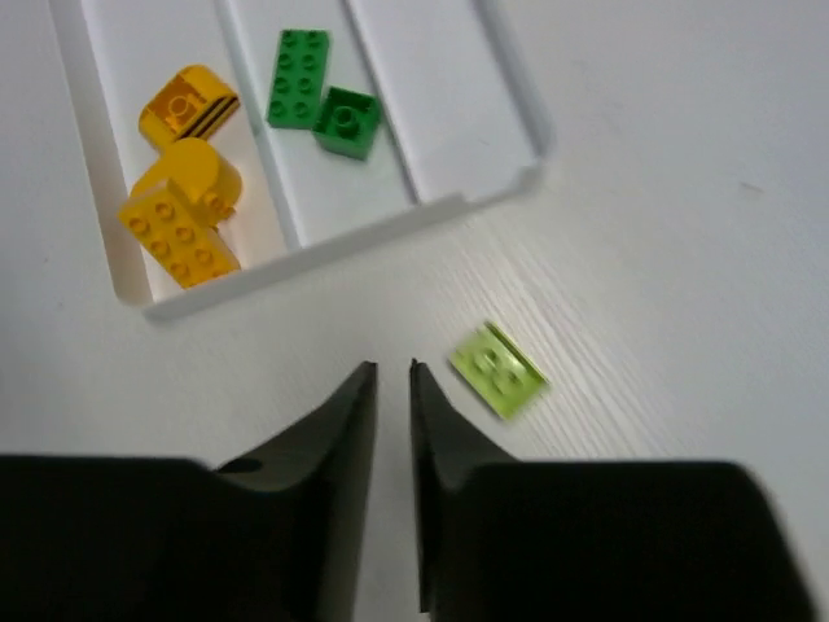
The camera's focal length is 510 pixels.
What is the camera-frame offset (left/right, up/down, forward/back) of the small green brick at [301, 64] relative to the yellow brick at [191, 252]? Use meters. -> Right: 0.056 meters / up: 0.123 meters / forward: 0.031 meters.
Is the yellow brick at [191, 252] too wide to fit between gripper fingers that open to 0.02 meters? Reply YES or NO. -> YES.
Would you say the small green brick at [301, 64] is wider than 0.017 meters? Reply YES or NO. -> YES.
